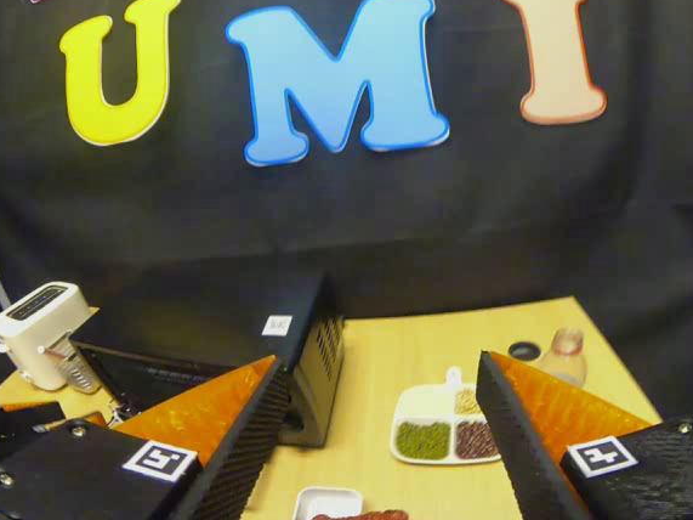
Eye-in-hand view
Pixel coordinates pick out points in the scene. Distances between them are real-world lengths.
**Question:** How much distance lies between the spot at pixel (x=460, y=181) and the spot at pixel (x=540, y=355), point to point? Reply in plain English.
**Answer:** Close to 0.340 meters.

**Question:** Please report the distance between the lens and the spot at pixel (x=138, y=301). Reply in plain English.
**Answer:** The camera is 0.532 meters from the spot at pixel (x=138, y=301).

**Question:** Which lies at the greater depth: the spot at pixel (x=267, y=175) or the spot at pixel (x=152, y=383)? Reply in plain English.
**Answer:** The spot at pixel (x=267, y=175) is further away.

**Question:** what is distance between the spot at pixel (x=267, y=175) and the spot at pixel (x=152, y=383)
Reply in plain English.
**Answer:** Roughly 0.397 meters.

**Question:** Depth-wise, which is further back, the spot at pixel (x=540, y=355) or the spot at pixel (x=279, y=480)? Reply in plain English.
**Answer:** The spot at pixel (x=540, y=355) is the farther one.

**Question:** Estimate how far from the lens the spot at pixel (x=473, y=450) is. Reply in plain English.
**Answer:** 0.407 meters, roughly.

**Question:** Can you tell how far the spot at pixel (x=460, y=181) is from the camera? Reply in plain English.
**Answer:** The depth is 0.570 meters.

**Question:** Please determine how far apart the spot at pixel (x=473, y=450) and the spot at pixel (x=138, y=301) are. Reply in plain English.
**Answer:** Somewhere around 0.514 meters.

